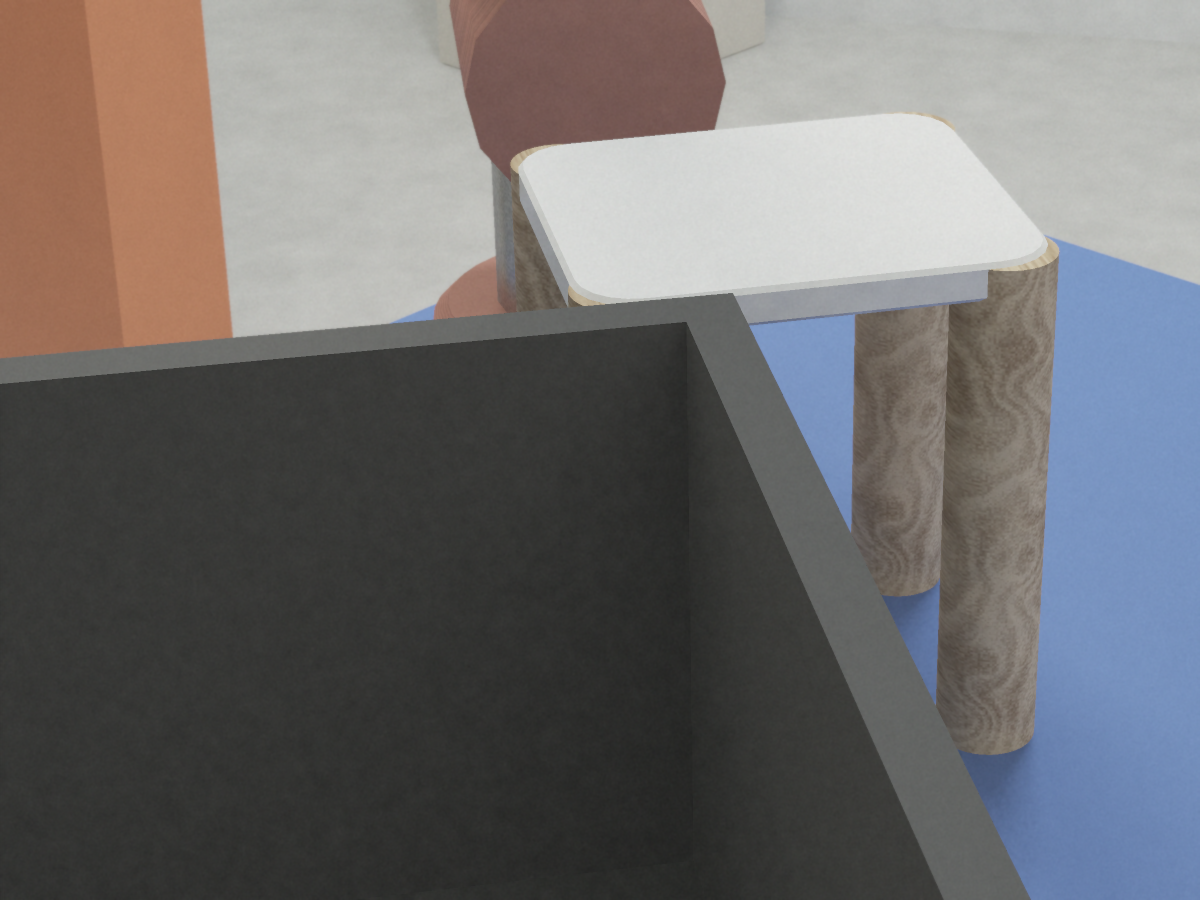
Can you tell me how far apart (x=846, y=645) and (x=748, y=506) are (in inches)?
2.33

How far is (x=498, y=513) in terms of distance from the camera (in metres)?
0.516

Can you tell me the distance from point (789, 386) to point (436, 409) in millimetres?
260

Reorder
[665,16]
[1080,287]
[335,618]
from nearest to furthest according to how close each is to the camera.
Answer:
1. [335,618]
2. [665,16]
3. [1080,287]

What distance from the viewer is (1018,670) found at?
0.586 metres

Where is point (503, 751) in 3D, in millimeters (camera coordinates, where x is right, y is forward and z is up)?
(-18, 539, -58)

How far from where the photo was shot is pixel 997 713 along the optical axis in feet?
1.933

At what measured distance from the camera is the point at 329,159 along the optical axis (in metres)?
3.004

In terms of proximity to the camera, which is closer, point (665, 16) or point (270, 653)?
point (270, 653)

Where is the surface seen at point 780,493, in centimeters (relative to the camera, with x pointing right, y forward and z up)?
(2.8, 44.6, -0.7)

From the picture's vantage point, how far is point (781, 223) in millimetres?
564

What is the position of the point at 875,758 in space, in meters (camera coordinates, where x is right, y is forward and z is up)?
(0.037, 0.382, -0.042)

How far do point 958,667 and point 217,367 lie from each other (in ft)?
0.588

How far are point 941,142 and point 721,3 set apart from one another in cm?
265.1

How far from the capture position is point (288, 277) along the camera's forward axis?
2.731 metres

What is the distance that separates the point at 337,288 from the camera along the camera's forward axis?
270.5 centimetres

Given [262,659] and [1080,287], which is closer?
[262,659]

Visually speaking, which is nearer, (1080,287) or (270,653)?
(270,653)

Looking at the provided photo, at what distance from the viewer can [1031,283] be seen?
54.5 cm

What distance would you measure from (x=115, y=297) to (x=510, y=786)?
153.3 centimetres

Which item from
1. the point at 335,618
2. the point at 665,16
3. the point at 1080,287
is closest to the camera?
the point at 335,618

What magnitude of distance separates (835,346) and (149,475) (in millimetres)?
309

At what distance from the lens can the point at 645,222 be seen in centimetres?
56.6
